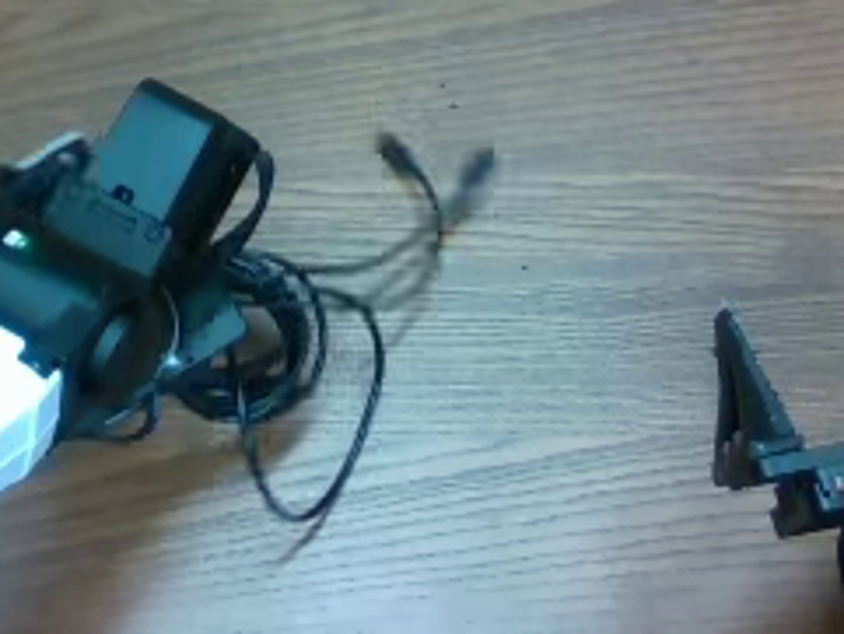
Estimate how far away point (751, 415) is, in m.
0.70
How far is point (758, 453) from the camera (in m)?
0.69
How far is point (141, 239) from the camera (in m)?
0.61
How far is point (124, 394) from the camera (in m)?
0.59
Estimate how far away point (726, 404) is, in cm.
74.0
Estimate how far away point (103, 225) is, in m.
0.61
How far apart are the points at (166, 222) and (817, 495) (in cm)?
30.3
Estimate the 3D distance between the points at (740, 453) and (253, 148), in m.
0.25
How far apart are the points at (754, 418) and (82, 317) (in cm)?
32.1
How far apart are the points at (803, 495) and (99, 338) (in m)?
0.33
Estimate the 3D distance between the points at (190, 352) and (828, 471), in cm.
28.1
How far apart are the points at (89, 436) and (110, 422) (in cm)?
1.2
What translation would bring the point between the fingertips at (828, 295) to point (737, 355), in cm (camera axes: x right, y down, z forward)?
-4.9, 2.6, -2.4
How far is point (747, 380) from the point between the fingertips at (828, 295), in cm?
6.9
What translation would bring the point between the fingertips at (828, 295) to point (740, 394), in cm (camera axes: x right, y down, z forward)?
-5.2, 4.2, -3.8
